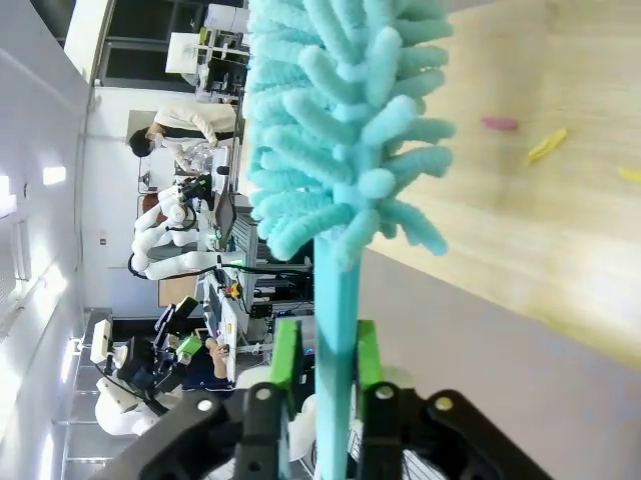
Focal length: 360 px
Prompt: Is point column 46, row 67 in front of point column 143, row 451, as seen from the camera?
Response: no

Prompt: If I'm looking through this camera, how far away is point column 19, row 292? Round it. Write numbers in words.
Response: two hundred forty-five centimetres

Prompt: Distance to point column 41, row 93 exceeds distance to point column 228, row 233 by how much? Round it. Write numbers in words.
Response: thirty-seven centimetres

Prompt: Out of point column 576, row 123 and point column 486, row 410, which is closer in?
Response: point column 576, row 123

